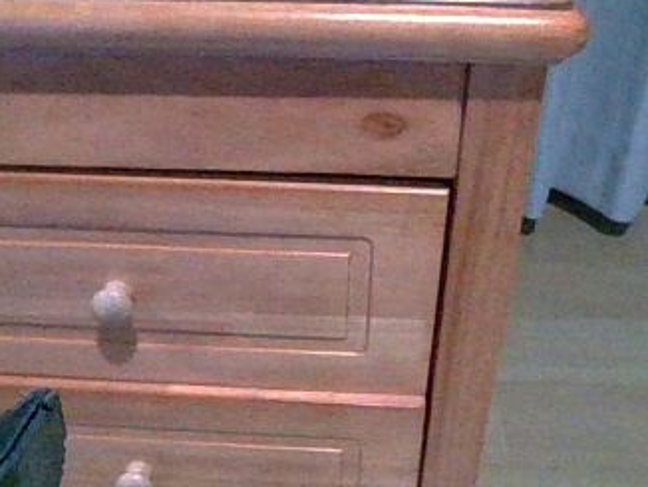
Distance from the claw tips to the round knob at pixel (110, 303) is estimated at 39.6 cm.
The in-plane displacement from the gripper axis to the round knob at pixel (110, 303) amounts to 13.3 cm to the left and 19.9 cm down.
